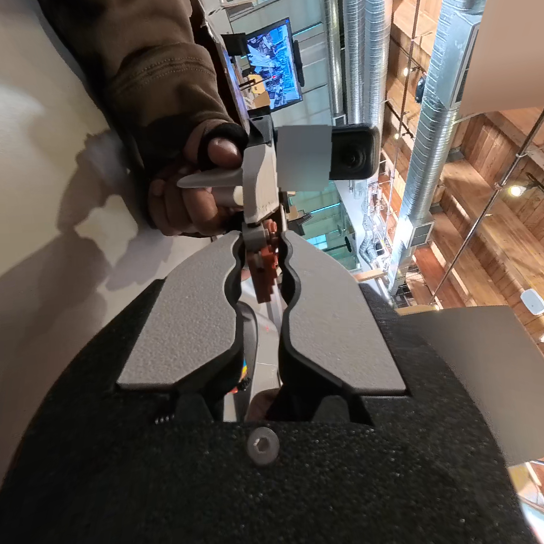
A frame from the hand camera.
closer to viewer the point at [77, 316] vs the point at [300, 510]: the point at [300, 510]
range to the point at [431, 183]: 366.5 cm
the point at [229, 111] ↔ the point at [101, 364] distance: 47.0 cm
